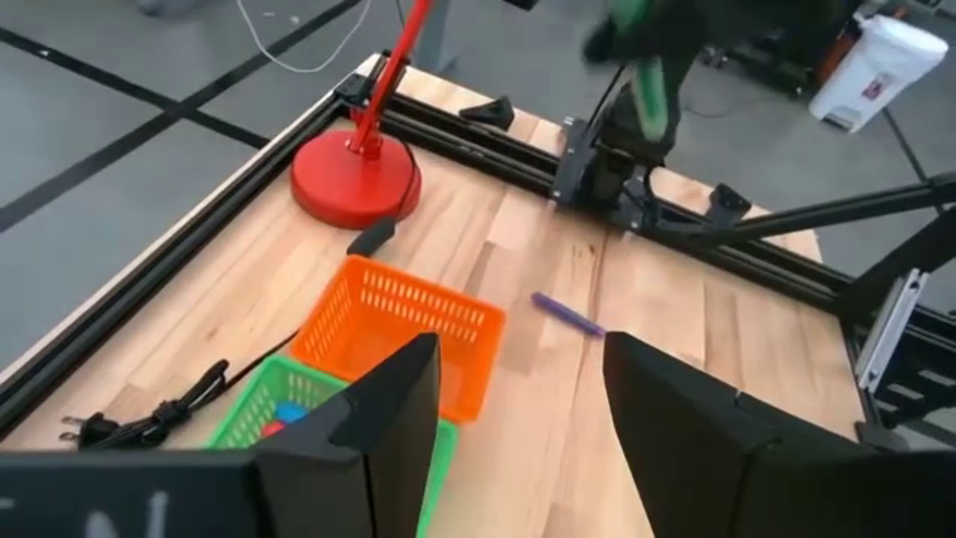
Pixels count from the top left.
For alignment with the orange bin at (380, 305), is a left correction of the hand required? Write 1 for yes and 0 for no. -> 1
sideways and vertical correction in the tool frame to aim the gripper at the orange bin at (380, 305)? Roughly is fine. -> 11cm left; 13cm down.
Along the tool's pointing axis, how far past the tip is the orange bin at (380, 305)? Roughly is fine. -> Approximately 33cm.
